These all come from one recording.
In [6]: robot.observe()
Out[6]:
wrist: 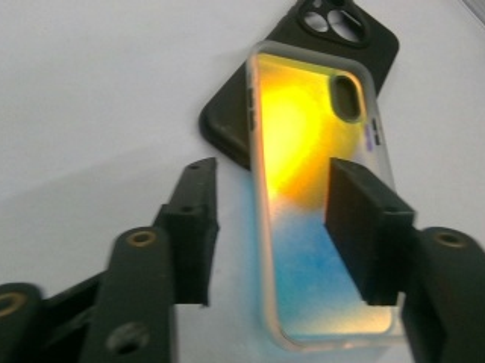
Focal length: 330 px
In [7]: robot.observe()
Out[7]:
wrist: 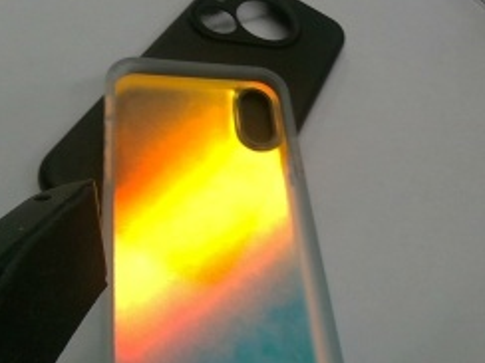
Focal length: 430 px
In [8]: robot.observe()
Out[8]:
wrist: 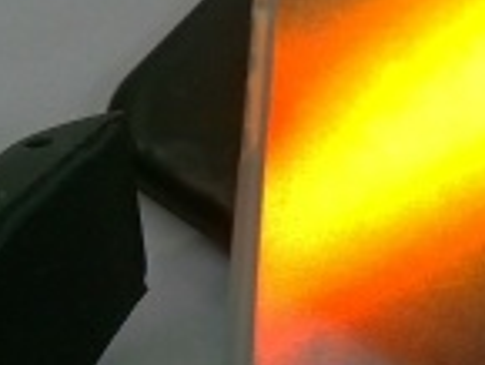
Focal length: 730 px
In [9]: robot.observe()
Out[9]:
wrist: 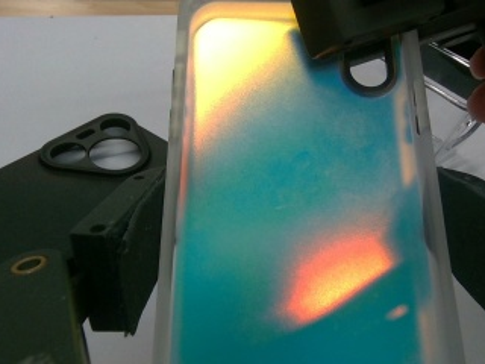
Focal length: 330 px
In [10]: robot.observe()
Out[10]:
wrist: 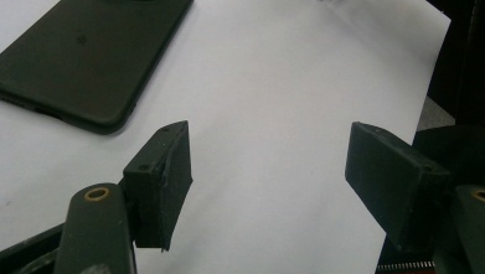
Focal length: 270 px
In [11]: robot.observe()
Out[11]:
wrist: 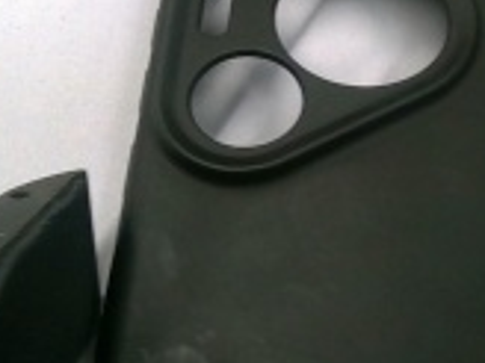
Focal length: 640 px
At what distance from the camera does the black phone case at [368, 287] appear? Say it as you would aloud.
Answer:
eighty-six millimetres
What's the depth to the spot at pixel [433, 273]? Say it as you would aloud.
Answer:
eighty-seven millimetres
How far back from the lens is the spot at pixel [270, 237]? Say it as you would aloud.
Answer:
ninety-one millimetres
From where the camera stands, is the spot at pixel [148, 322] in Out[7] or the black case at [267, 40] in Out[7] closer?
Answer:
the spot at pixel [148, 322] in Out[7]
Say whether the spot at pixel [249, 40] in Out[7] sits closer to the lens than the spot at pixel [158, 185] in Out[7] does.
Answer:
nope
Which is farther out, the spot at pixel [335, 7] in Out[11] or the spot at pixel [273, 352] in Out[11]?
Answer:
the spot at pixel [335, 7] in Out[11]
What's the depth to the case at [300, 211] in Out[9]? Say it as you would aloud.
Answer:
seventy-eight millimetres
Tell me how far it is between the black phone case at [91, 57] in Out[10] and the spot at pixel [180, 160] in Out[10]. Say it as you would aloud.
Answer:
one hundred twenty-one millimetres
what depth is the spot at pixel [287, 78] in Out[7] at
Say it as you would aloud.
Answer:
two hundred four millimetres
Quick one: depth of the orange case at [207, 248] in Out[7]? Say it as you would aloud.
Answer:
one hundred sixty-one millimetres
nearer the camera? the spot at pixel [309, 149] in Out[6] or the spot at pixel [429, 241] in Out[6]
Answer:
the spot at pixel [429, 241] in Out[6]
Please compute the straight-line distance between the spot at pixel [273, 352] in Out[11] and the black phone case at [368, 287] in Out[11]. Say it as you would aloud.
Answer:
sixteen millimetres
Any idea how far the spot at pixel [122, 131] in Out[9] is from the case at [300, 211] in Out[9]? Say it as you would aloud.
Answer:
one hundred seventy-nine millimetres
